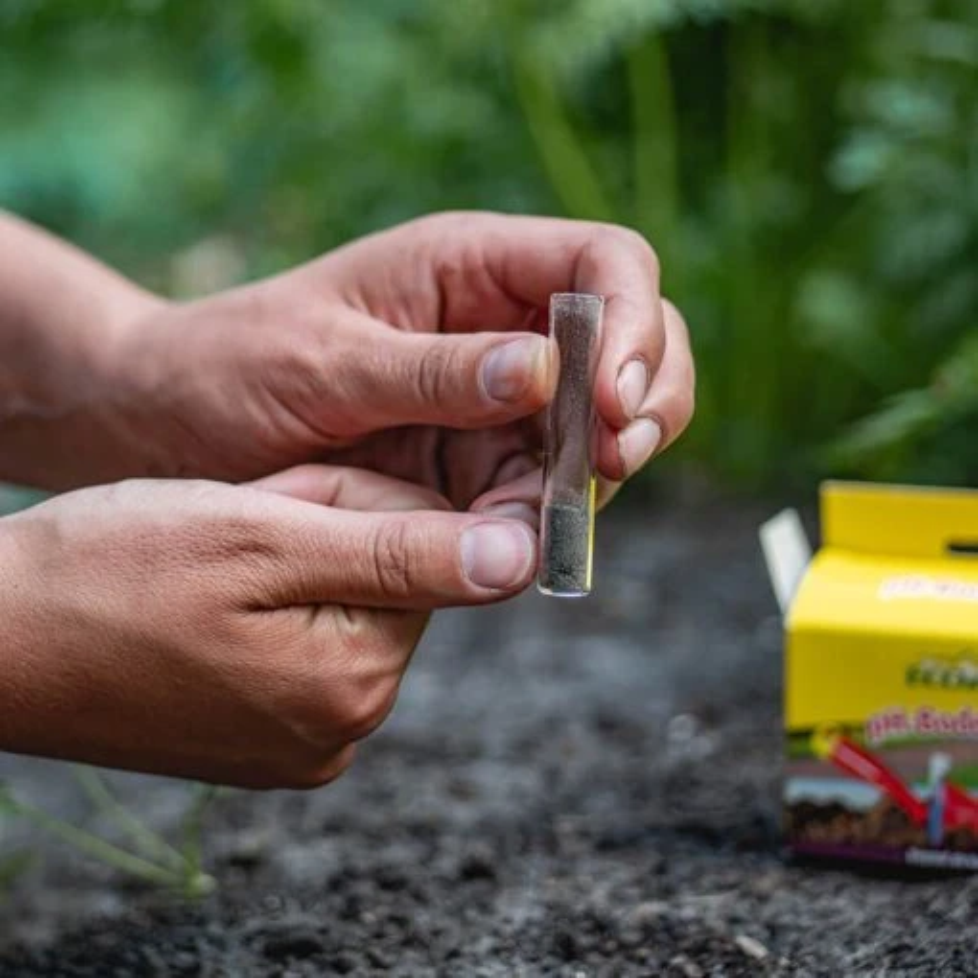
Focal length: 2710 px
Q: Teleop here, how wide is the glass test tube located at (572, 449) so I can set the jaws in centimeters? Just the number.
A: 1.0
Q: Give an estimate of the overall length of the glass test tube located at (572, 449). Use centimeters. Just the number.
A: 7.2
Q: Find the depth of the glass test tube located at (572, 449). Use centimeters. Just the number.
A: 64.5
